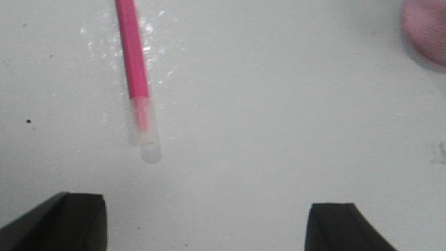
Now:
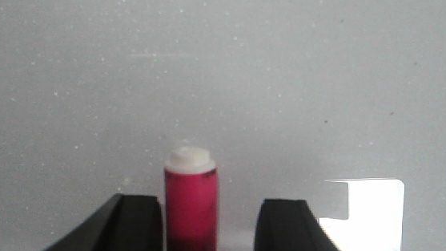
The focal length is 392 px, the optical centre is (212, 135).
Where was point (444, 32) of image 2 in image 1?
out of view
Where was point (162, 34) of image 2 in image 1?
out of view
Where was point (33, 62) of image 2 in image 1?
out of view
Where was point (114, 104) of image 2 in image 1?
out of view
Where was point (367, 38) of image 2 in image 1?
out of view
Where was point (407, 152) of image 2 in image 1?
out of view
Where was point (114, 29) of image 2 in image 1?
out of view
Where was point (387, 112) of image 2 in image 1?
out of view
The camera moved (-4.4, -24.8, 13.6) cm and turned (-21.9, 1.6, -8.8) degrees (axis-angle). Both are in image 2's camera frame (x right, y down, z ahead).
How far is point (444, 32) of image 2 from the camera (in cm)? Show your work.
Match in image 1: out of view, so can't triangulate
Depth by eye ~ 12.5 cm
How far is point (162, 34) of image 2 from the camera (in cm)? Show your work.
Match in image 1: out of view, so can't triangulate
Depth by eye ~ 12.1 cm
